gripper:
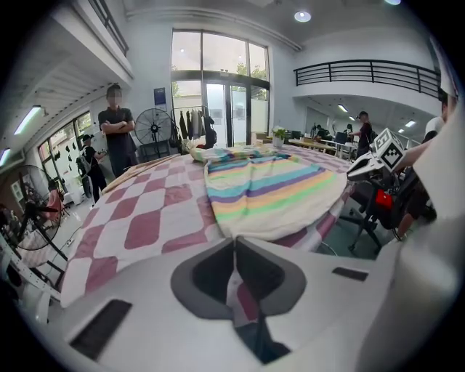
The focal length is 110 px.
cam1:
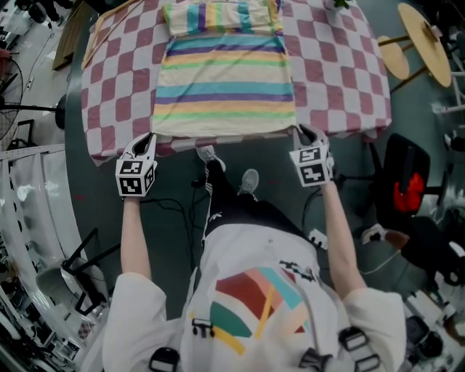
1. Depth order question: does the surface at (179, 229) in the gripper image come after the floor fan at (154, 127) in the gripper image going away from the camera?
No
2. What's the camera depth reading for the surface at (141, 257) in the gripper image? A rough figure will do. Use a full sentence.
Seen from the camera, the surface at (141, 257) in the gripper image lies at a depth of 0.10 m.
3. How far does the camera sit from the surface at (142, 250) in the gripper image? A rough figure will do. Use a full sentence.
Along the camera's viewing axis, the surface at (142, 250) in the gripper image is 0.11 m out.
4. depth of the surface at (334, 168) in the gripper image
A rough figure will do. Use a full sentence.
The distance from the camera to the surface at (334, 168) in the gripper image is 0.36 m.
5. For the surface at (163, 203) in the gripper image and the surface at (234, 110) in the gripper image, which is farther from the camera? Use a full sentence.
Given the surface at (163, 203) in the gripper image and the surface at (234, 110) in the gripper image, the farther one from the lens is the surface at (234, 110) in the gripper image.
